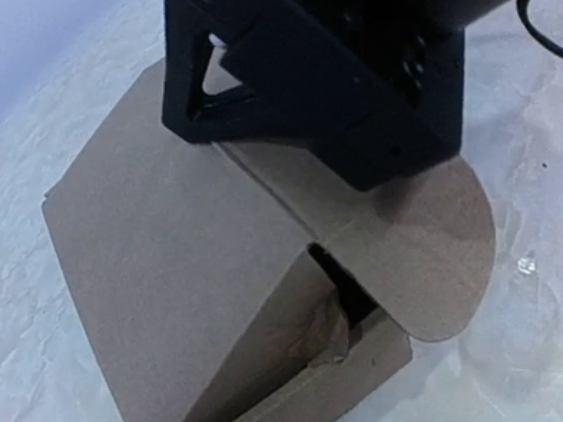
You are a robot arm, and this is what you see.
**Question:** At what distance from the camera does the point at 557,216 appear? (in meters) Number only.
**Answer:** 0.198

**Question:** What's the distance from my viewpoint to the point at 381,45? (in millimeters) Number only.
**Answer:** 89

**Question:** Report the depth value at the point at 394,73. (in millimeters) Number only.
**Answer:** 89

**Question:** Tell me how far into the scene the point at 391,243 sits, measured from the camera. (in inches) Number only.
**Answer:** 5.0

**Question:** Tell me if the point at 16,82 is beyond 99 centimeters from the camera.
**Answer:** No

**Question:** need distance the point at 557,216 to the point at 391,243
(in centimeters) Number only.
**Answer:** 11.6

